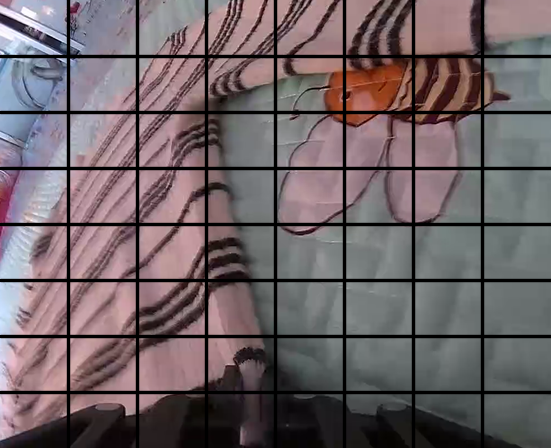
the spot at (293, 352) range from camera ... 15.2 cm
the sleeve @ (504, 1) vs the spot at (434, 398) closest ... The spot at (434, 398)
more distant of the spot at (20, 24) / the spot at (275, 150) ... The spot at (20, 24)
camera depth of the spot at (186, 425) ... 7.9 cm
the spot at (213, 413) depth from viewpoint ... 8.8 cm
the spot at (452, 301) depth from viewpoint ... 11.6 cm
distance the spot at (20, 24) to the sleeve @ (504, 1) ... 251.3 cm
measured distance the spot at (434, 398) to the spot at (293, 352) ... 6.0 cm
